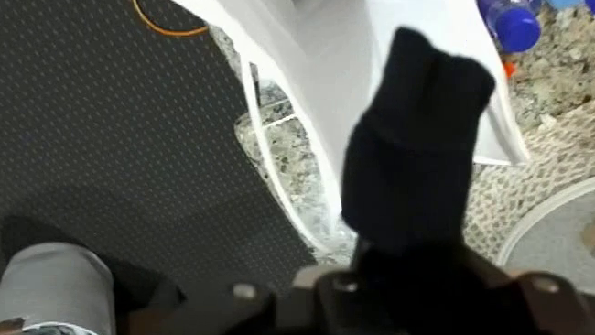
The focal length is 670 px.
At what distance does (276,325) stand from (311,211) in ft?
1.851

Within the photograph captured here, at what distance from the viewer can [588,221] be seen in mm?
730

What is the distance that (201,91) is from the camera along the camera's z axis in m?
1.716

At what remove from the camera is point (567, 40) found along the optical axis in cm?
59.3

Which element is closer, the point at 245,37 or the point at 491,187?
the point at 245,37

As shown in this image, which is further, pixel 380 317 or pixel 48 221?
pixel 48 221

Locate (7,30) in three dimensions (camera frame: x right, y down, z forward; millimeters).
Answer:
(-675, -318, 1562)

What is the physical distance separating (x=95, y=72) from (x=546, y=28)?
50.71 inches

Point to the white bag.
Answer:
(276, 38)

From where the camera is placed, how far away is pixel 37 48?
159.5 cm

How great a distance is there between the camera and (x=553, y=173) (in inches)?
27.15

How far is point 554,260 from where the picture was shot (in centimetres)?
77.0

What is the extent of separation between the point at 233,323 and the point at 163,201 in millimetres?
1867

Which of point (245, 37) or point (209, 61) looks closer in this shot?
point (245, 37)

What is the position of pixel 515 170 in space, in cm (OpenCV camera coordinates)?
(22.0, 0.4, 68.3)

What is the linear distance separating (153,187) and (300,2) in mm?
1383

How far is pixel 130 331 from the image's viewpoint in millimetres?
2128

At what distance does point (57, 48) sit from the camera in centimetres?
160.0
